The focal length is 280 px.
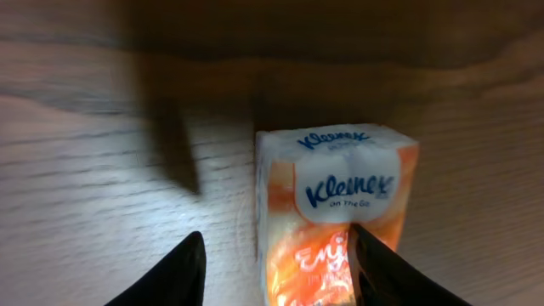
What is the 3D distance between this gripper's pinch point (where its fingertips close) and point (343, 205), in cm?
3.0

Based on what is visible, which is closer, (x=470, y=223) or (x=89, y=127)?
(x=89, y=127)

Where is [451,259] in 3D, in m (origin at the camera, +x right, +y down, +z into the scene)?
(0.116, 0.069, 0.174)

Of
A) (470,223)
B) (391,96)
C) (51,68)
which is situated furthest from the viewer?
(470,223)

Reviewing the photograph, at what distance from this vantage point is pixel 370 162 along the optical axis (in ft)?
0.287

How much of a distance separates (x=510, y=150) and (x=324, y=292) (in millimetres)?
127

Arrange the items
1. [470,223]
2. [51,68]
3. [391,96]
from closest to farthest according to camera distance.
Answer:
1. [51,68]
2. [391,96]
3. [470,223]

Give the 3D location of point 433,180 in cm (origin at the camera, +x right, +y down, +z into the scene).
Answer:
(8.3, 1.5, 13.9)

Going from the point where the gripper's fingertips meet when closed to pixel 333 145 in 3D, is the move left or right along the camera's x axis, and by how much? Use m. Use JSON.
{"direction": "right", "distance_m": 0.021}

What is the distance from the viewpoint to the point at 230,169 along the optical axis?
0.108m

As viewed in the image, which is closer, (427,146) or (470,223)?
(427,146)

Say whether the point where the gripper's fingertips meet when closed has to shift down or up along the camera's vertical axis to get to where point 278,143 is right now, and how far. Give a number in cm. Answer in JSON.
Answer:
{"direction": "up", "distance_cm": 3.8}

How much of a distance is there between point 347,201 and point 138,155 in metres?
0.073

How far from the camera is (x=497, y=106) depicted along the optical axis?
13.0 centimetres

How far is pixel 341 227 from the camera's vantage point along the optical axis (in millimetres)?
93

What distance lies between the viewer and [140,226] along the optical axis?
0.355ft

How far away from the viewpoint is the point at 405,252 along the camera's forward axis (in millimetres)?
158

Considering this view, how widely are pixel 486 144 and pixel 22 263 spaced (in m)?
0.211

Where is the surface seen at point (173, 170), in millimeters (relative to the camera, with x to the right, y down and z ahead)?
(-35, 7, 102)

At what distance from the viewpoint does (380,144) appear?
0.091 meters

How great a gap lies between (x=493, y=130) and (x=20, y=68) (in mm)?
192

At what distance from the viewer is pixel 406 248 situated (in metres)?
0.157

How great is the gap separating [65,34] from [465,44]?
0.469ft

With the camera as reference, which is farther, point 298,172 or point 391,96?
point 391,96

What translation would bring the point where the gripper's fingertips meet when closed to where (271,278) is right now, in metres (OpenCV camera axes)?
(0.001, 0.010, 0.003)

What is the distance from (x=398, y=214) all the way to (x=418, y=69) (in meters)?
0.059

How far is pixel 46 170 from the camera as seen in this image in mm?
91
